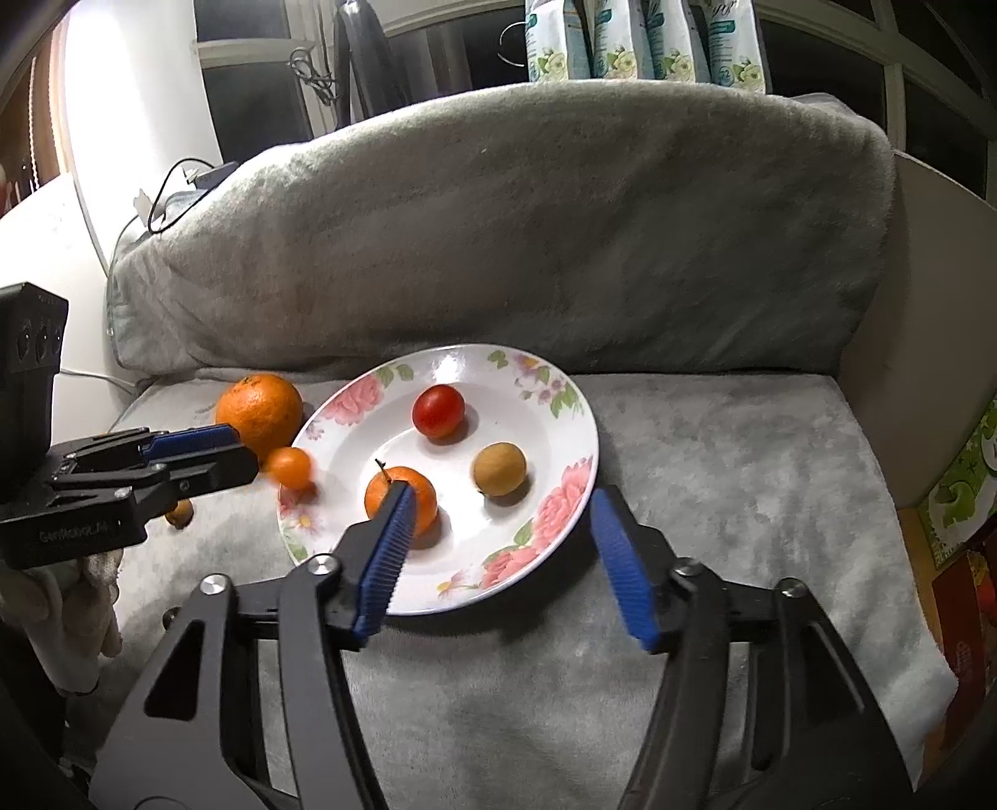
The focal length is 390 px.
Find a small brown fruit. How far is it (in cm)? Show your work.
Location: (500, 465)
Endpoints: (474, 482), (524, 457)
Size in pixels = √((524 - 474)² + (482 - 457)²) = 56 px
True size ≈ 2.7 cm
Depth = focal length × true size / size in pixels = 390 × 2.7 / 56 = 18.8 cm
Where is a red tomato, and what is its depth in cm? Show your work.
Location: (437, 412)
Endpoints: (419, 430), (458, 392)
Size in pixels = √((458 - 419)² + (430 - 392)²) = 54 px
True size ≈ 3.3 cm
Depth = focal length × true size / size in pixels = 390 × 3.3 / 54 = 23.8 cm
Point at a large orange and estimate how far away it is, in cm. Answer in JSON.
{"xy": [261, 406], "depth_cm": 23.0}
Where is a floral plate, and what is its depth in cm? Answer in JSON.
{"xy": [483, 544], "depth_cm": 16.9}
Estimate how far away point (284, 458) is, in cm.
18.2
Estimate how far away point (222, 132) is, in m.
0.517
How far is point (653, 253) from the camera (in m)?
0.201
